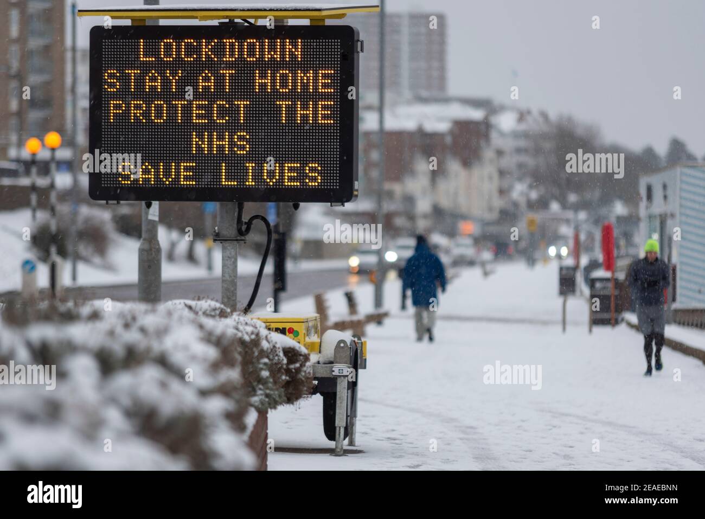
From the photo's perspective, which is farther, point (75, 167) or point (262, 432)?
point (75, 167)

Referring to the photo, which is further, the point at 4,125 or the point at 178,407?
the point at 4,125

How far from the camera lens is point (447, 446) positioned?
941 centimetres

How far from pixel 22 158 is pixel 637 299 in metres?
58.5

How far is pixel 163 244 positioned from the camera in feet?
185

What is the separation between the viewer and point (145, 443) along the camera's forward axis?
3.20 metres

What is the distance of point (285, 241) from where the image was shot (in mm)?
17891

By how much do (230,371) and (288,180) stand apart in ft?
14.5

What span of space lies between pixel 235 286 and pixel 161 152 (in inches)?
57.8

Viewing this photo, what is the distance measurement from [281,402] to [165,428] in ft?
12.6

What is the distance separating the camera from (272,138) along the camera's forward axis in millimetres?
8719

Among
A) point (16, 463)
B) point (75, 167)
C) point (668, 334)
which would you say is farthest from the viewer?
point (75, 167)

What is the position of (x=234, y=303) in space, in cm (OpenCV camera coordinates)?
(-98, 36, 944)

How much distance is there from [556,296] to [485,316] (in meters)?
11.8

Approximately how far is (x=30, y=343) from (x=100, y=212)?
48.4 meters

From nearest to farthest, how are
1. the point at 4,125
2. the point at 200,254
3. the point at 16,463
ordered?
the point at 16,463, the point at 200,254, the point at 4,125

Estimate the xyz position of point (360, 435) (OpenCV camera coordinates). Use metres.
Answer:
(0.07, 1.54, 10.02)

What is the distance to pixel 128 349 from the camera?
3754 mm

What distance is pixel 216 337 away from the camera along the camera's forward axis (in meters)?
5.20

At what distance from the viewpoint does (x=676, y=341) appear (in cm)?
1878

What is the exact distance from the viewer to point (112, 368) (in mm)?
3523

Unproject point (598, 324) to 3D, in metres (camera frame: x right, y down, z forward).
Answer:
(5.37, 1.41, 25.00)
